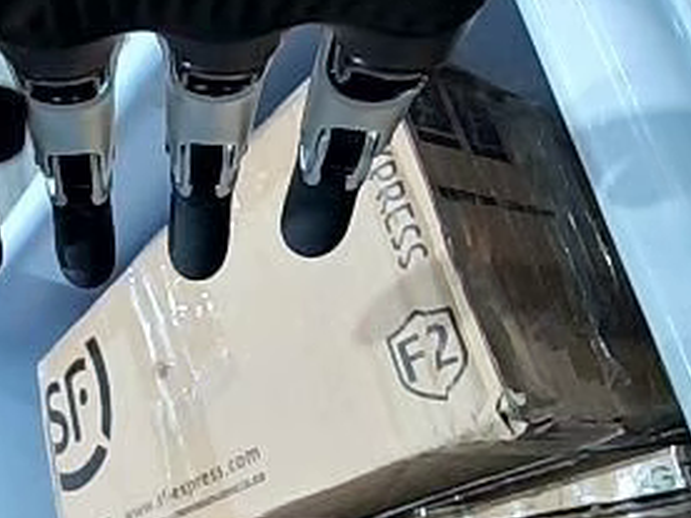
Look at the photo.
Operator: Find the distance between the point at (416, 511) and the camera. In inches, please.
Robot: Close to 14.1 in.
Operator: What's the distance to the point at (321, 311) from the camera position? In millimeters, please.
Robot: 289 mm or so.
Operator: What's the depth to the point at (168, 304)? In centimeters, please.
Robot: Roughly 35.0 cm.
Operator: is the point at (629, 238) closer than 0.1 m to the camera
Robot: no
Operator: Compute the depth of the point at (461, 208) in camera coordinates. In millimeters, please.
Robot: 280 mm from the camera.
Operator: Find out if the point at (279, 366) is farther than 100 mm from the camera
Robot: yes
